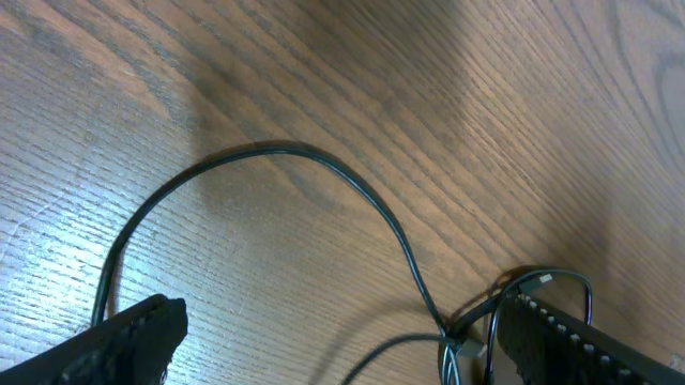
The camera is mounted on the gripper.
Looking through the camera, the surface at (x=40, y=275) is about 16.0 cm away.
The range from the camera to the surface at (x=303, y=171) is 19.6 cm.
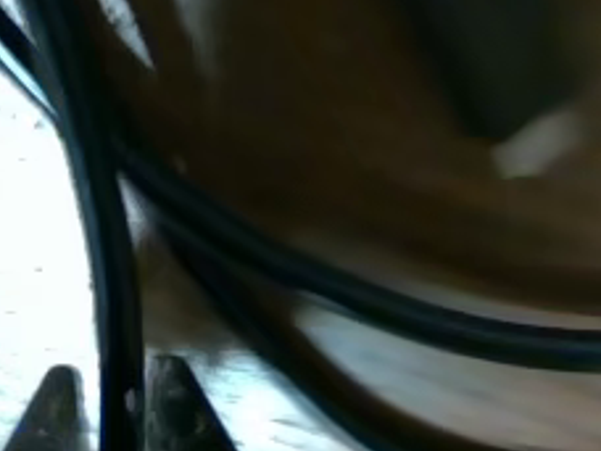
Looking through the camera, the surface at (x=425, y=323) is about 9.8 cm away.
The range from the camera to the surface at (x=264, y=170) is 9.3 cm.
